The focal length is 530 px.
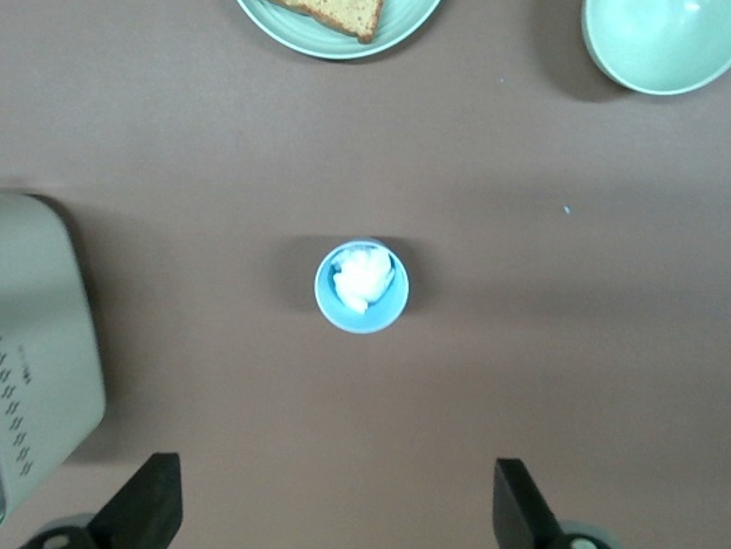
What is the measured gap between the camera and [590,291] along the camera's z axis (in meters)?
0.52

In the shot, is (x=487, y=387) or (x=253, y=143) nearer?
(x=253, y=143)

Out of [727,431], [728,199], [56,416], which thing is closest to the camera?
[56,416]

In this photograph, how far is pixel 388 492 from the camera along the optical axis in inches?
22.67

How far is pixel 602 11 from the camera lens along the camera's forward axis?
44.3 centimetres

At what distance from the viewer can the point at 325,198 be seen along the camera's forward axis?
1.649 ft

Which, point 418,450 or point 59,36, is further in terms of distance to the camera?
point 418,450

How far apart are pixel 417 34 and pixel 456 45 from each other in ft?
0.12

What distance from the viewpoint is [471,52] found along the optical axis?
46.9 centimetres

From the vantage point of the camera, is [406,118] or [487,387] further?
[487,387]

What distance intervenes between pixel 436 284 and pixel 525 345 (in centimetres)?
11.1

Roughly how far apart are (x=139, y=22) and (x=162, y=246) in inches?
7.82

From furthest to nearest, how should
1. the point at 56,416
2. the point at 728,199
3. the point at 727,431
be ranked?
the point at 727,431 > the point at 728,199 > the point at 56,416

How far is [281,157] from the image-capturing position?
0.49 metres

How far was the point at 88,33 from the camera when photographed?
471 millimetres

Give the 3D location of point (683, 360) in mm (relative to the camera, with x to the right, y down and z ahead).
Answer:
(324, 87, 532)

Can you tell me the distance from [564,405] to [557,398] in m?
0.01

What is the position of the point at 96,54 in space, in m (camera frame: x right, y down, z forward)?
(-0.239, -0.195, 0.475)

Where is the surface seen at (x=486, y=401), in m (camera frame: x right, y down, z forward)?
(0.125, 0.132, 0.548)

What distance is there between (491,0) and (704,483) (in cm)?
54.3

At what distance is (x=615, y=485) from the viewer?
0.57 metres

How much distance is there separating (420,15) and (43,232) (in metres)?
0.38

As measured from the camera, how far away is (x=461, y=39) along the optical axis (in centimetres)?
46.6
